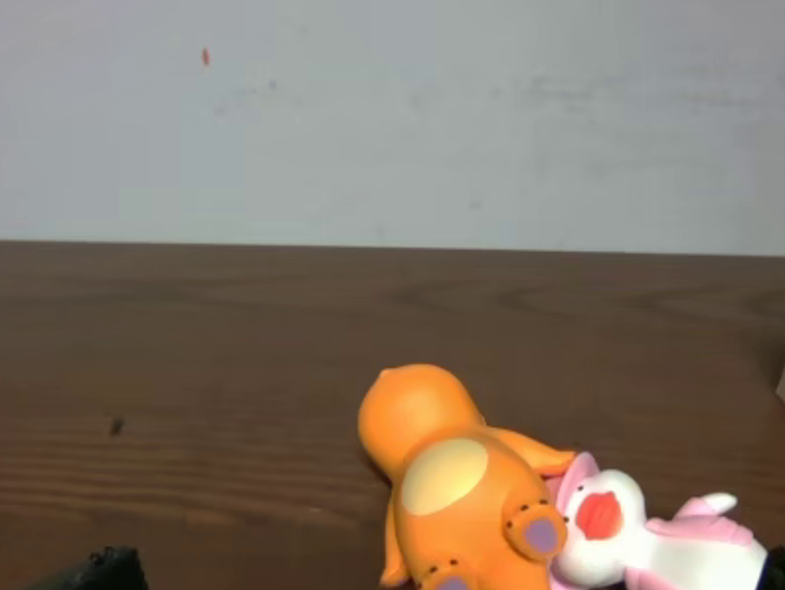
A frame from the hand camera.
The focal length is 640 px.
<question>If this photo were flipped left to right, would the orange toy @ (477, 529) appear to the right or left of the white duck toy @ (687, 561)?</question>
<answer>right</answer>
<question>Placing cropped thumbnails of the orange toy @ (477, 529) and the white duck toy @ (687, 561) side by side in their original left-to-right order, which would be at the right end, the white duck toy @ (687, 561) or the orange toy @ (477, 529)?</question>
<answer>the white duck toy</answer>
